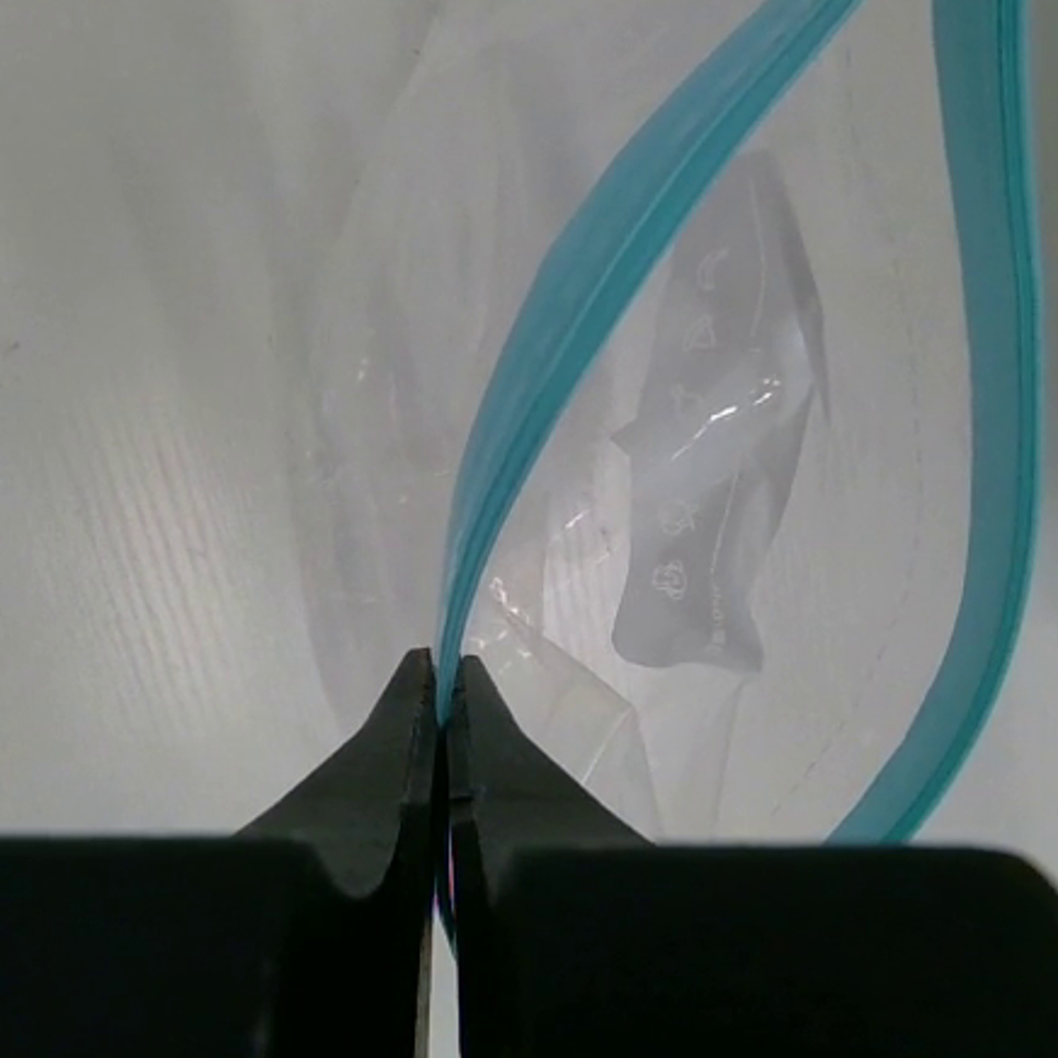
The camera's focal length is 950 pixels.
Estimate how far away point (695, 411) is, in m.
0.274
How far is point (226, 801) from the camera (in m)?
0.288
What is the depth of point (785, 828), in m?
0.318
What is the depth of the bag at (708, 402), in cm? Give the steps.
True size ≈ 22.1 cm
Opposite edges: (299, 402), (1034, 402)
Size in pixels = 1034 − 299 = 735 px
Depth = focal length × true size ÷ size in pixels = 950 × 22.1 ÷ 735 = 28.6 cm
